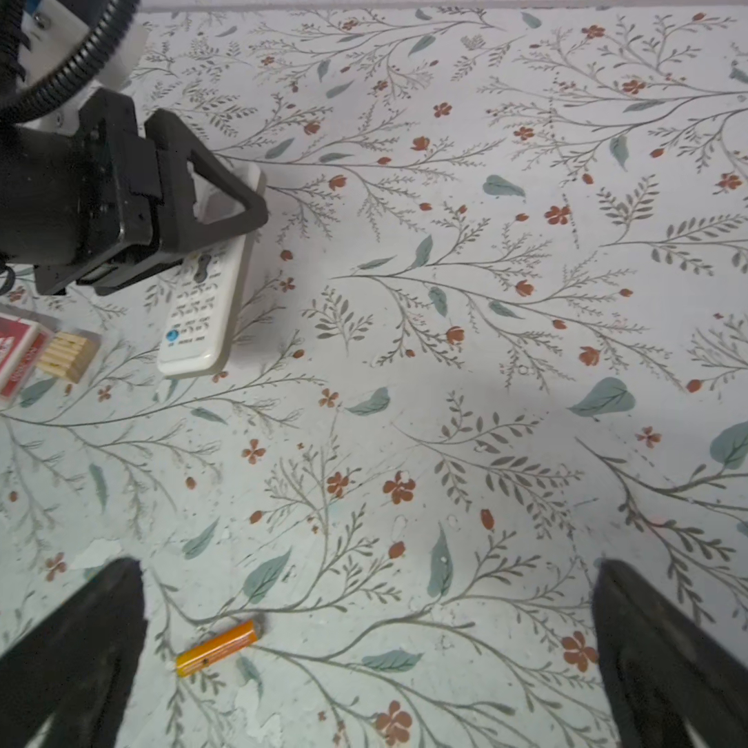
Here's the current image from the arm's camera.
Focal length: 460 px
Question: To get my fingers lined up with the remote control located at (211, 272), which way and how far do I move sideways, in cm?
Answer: 9.0 to the left

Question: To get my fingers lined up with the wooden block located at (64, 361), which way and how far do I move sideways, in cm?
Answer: 21.7 to the left

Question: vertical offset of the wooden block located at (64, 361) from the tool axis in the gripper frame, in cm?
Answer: 8.6 down

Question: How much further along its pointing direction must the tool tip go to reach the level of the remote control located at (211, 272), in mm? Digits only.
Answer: 196

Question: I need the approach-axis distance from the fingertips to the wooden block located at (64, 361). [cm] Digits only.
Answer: 22.7

